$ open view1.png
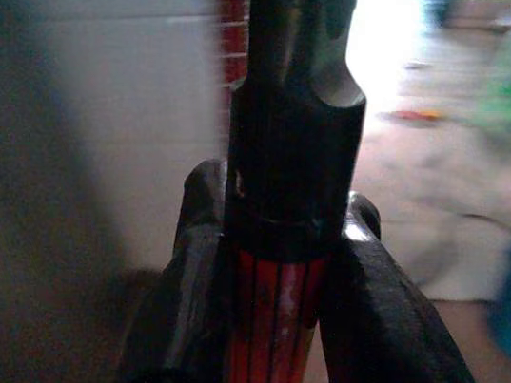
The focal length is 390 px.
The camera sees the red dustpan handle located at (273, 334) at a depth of 3.2 inches.
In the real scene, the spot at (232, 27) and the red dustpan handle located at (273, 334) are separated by 23.7 inches, point to point.
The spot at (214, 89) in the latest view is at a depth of 26.6 inches.
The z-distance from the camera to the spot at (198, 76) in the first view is 26.1 inches.
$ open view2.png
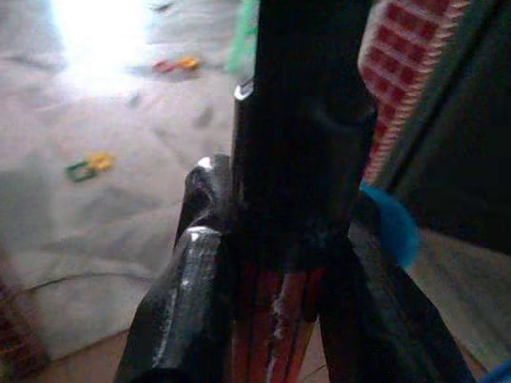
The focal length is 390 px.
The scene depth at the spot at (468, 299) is 42.0 inches.
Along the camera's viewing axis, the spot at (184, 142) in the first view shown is 29.7 inches out.
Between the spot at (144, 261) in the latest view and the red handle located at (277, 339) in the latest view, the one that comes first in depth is the red handle located at (277, 339) in the latest view.
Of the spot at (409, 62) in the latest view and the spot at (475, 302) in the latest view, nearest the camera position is the spot at (409, 62) in the latest view.
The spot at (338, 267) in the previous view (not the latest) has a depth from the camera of 3.0 inches.
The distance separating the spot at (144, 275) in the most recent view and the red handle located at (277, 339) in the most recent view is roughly 37.4 inches.
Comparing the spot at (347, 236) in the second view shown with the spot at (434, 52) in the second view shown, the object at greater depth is the spot at (434, 52) in the second view shown.
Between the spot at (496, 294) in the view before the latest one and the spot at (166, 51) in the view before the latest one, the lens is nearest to the spot at (166, 51) in the view before the latest one.
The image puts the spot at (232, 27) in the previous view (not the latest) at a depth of 24.0 inches.
